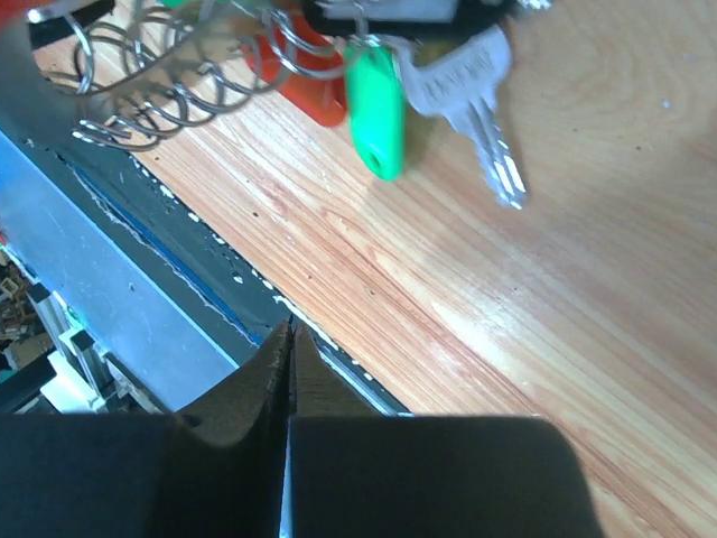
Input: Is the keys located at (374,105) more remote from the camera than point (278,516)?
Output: yes
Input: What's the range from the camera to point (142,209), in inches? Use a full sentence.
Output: From where the picture was taken, point (142,209) is about 11.9 in away.
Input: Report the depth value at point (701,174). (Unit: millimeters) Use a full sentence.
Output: The range from the camera to point (701,174) is 108 mm.
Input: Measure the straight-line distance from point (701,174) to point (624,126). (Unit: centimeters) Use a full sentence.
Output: A straight line from point (701,174) to point (624,126) would be 1.8 cm long.
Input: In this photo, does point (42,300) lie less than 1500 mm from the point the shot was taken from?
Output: yes
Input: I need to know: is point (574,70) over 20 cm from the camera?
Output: no
